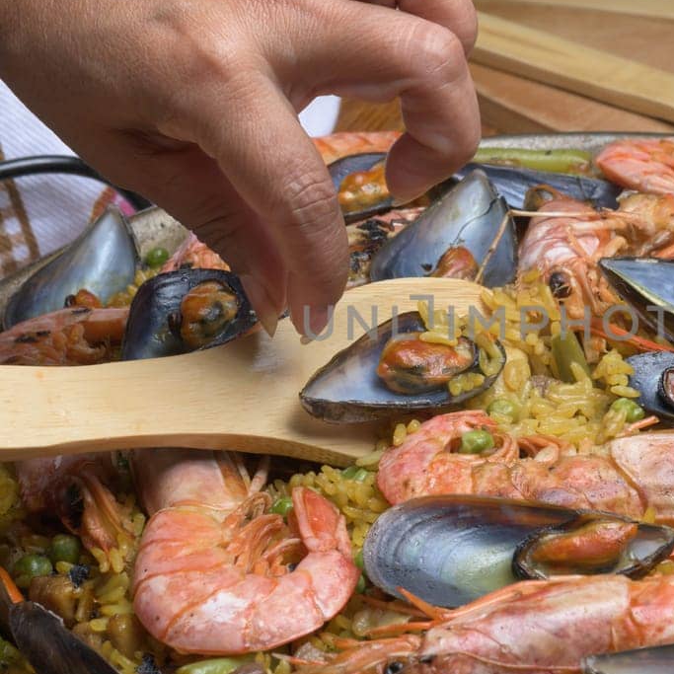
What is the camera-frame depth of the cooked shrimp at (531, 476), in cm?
113.7
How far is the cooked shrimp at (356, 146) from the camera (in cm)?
131.1
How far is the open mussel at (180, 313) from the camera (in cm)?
119.2
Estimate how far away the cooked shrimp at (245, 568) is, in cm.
112.0
